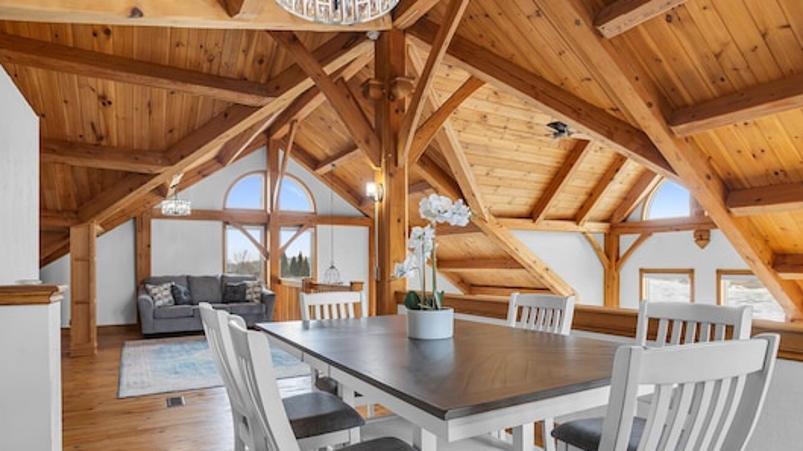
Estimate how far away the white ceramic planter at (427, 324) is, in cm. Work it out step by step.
Endpoints: (406, 324), (454, 324)
Physical span ≈ 19.5 cm
Span in pixels = 454 − 406 = 48 px
Focal length ≈ 490 px
Distance = focal length × physical span ÷ span in pixels = 490 × 19.5 ÷ 48 = 199.1 cm
